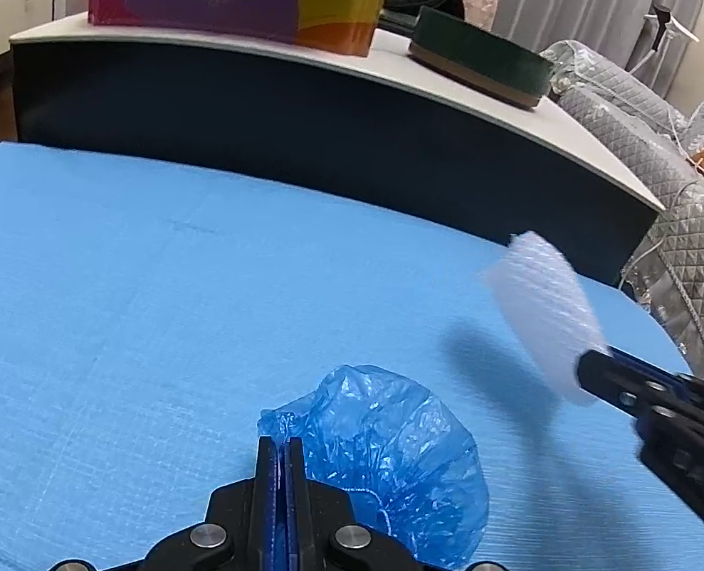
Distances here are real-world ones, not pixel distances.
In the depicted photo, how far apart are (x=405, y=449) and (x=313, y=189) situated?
0.801 ft

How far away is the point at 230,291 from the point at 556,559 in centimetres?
21.8

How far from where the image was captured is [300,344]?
0.701ft

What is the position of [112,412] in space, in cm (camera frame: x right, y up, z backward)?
(-9.8, -5.1, -15.5)

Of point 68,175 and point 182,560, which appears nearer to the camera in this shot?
point 182,560

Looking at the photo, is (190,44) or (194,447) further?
(190,44)

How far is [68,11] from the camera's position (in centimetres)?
121.8

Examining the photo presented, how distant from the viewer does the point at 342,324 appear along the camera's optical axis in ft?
0.763

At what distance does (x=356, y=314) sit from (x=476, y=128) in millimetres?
172

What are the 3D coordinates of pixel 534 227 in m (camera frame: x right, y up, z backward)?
(0.155, 0.052, -0.347)

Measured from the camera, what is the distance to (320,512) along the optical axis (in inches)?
3.35

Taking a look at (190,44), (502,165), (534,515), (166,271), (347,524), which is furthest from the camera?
(502,165)

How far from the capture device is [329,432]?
0.125m

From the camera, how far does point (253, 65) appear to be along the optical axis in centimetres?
27.7

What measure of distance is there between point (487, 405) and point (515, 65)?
0.992 feet

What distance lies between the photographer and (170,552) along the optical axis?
0.204 ft

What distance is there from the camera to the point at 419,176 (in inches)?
12.85

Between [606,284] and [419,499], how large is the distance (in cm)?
35.0

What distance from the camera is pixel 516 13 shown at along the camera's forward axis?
5.571ft

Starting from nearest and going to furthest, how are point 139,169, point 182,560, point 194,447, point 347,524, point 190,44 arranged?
1. point 182,560
2. point 347,524
3. point 194,447
4. point 190,44
5. point 139,169

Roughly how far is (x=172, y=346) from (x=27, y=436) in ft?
0.261

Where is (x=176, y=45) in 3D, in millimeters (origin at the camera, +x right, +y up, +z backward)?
(-116, 178, -264)

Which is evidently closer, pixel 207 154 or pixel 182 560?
pixel 182 560
